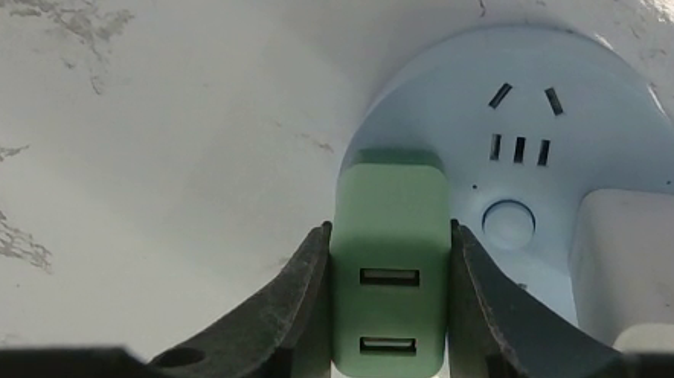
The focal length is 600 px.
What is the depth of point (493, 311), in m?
0.092
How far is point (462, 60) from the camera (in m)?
0.152
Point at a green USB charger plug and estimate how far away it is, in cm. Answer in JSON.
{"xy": [391, 224], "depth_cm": 12.9}
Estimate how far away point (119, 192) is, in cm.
22.1
